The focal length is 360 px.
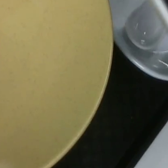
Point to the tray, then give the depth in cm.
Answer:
(95, 164), 31.0 cm

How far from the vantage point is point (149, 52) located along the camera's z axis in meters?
0.342

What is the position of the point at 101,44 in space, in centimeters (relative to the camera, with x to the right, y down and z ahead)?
(1.2, -2.7, 25.1)

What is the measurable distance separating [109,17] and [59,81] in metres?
0.060

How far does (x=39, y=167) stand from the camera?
0.221 meters

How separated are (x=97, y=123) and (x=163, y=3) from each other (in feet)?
0.468

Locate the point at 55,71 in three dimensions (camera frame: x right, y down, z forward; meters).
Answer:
(-0.022, -0.009, 0.277)

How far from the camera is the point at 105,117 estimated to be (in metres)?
0.321

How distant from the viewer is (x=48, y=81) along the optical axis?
0.278m

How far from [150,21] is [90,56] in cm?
12.0

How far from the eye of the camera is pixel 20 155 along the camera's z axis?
24.4 cm

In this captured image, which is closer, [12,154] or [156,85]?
[12,154]

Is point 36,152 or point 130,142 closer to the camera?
point 36,152

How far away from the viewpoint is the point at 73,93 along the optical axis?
0.255 meters

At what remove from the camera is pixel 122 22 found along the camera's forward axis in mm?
342

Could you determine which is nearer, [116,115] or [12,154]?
[12,154]

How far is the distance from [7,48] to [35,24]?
0.031 m

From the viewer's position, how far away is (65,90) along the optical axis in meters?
0.263
